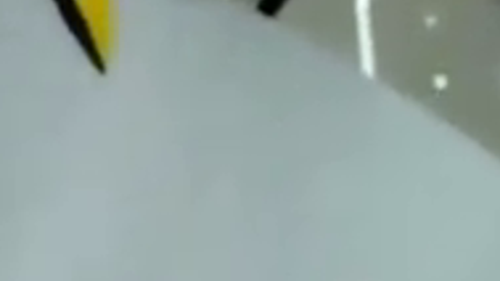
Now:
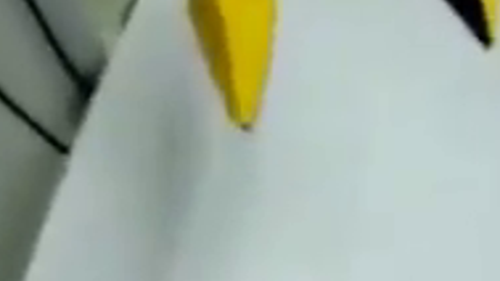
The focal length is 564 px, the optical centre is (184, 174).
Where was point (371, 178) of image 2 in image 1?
[15, 176]
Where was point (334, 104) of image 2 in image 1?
[9, 111]
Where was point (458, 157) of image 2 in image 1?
[109, 173]
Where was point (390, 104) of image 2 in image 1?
[61, 119]
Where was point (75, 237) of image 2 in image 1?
out of view
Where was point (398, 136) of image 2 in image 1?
[56, 146]
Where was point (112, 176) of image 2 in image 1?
out of view
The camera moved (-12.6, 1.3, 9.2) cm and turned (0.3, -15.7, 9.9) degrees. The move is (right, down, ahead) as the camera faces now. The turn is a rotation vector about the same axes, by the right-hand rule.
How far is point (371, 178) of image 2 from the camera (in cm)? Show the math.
Same point in image 1: (15, 176)
Lens distortion: too large to triangulate
Estimated depth ≈ 33.8 cm
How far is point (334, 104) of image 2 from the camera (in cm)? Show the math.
Same point in image 1: (9, 111)
Lens distortion: too large to triangulate
Estimated depth ≈ 37.0 cm
